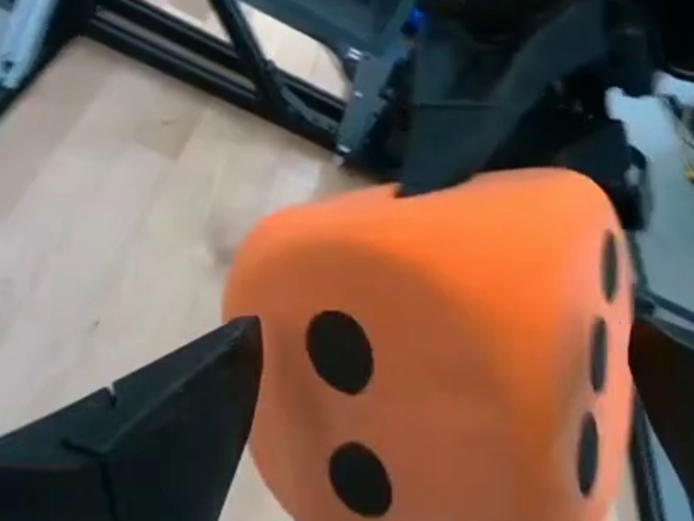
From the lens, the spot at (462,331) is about 0.09 m away.
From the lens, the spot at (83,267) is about 0.47 m away.
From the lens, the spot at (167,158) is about 0.56 m away.
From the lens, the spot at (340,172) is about 0.65 m away.
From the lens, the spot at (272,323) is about 0.12 m away.
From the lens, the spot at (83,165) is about 0.52 m away.
